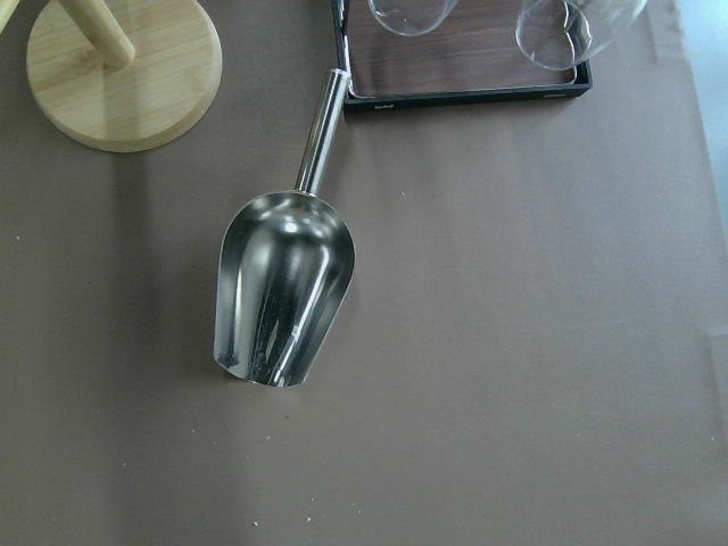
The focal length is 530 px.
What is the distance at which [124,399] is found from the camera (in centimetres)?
39.4

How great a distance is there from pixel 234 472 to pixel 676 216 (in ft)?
1.374

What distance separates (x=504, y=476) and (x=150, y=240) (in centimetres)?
33.2

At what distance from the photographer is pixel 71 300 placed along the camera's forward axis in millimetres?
400

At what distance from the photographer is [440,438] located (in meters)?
0.411

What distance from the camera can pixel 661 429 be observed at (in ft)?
1.401

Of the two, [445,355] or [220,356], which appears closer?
[220,356]

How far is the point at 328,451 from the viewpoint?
403 mm

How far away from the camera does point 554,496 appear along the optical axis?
0.413 m

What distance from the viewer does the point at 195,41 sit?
1.384 ft

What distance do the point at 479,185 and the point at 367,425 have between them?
0.215m

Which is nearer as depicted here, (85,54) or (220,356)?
(220,356)

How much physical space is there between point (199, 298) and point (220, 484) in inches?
5.52

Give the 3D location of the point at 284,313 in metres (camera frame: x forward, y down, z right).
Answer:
(0.387, 0.031, -0.059)

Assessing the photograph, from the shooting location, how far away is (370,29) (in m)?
0.440

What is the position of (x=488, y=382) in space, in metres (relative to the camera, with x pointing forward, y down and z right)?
(0.420, 0.089, 0.098)

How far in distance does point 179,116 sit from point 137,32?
0.254 feet

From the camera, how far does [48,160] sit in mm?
411

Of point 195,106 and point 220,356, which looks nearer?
point 220,356

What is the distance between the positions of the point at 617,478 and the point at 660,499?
0.040 metres

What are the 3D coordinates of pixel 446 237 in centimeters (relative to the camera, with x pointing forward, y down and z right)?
(43.1, -2.8, 6.6)
